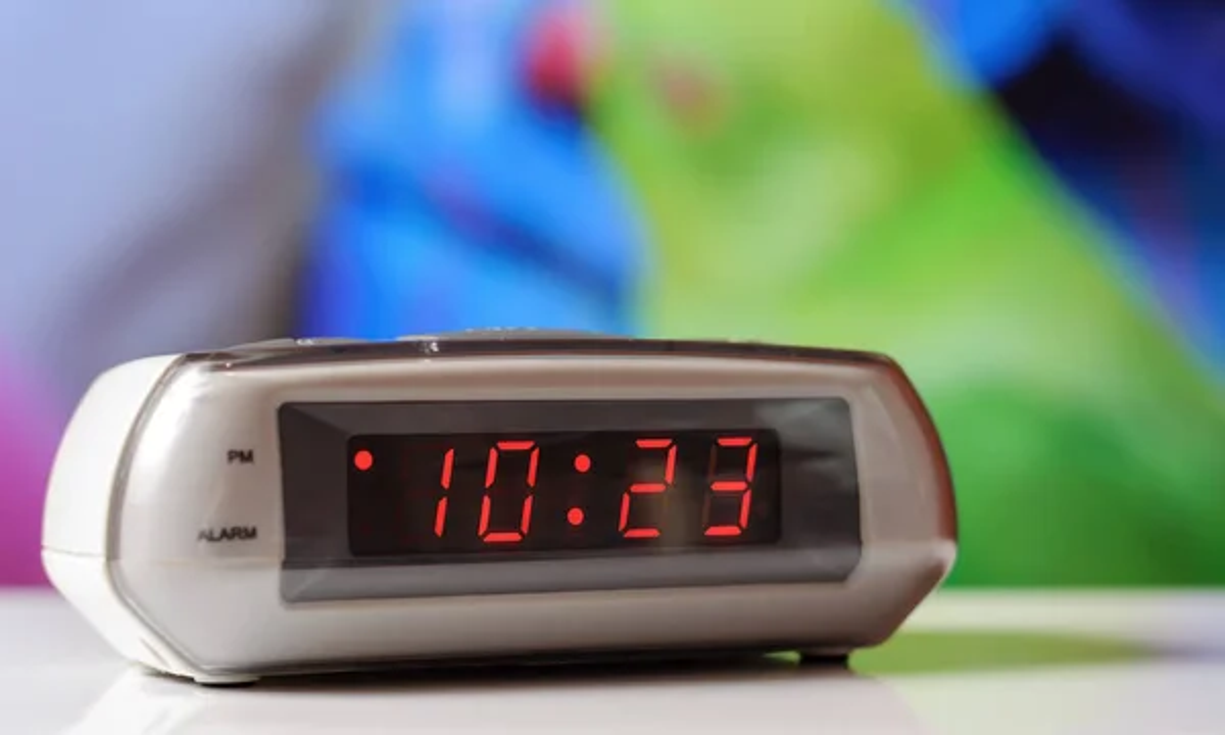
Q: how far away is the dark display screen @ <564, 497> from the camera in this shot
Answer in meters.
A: about 0.395 meters
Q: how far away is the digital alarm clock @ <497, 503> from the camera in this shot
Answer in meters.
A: about 0.392 meters
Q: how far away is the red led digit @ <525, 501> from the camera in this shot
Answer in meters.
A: about 0.393 meters
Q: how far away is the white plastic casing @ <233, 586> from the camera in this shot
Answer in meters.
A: about 0.377 meters
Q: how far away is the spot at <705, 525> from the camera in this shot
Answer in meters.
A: about 0.401 meters
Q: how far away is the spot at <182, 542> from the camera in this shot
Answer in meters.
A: about 0.376 meters
